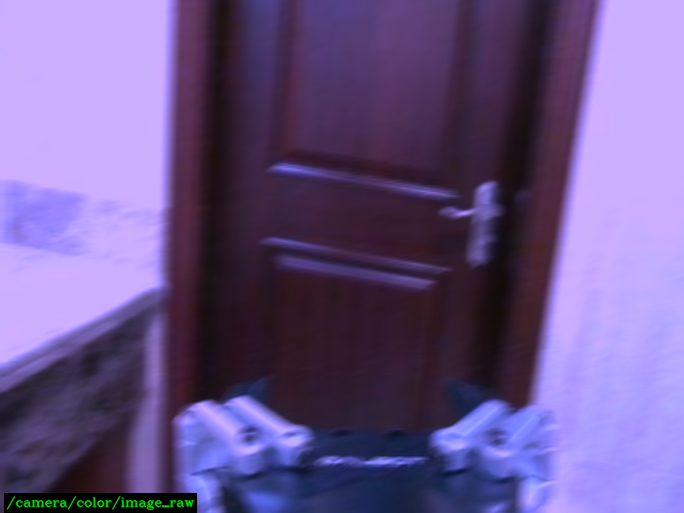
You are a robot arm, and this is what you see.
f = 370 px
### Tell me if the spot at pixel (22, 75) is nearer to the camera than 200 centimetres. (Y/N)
Y.

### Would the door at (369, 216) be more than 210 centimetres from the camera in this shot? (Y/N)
N.

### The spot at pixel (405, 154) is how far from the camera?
88 centimetres.

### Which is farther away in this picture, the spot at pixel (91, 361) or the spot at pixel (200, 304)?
The spot at pixel (200, 304).

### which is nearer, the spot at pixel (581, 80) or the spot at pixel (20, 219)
The spot at pixel (581, 80).

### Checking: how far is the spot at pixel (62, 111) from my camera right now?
86 centimetres.

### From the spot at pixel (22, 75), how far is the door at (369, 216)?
84 centimetres.

